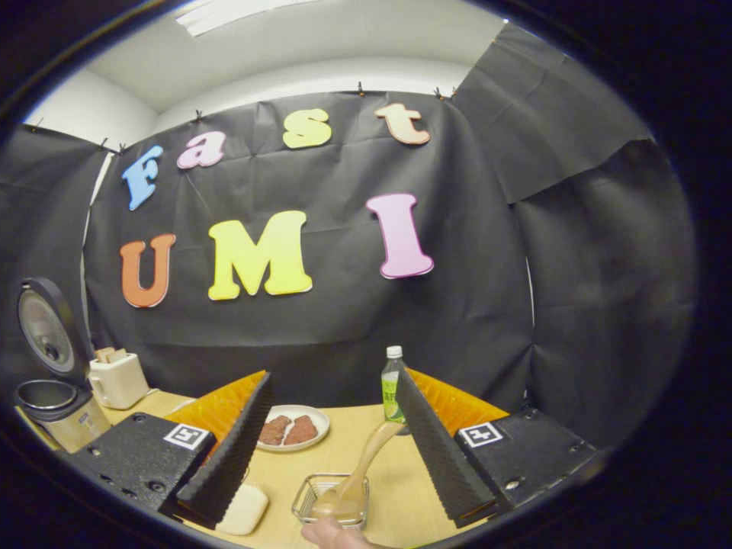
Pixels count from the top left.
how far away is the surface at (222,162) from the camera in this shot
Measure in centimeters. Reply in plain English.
76.2 centimeters.

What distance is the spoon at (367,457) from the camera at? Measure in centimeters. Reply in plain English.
I'd say 21.4 centimeters.

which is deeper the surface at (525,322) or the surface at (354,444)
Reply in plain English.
The surface at (525,322) is further.

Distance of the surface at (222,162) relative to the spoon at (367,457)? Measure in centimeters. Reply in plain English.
About 108.3 centimeters apart.

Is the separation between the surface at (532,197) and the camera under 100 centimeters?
yep

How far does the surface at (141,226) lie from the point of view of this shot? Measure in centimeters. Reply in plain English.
Around 67.8 centimeters.

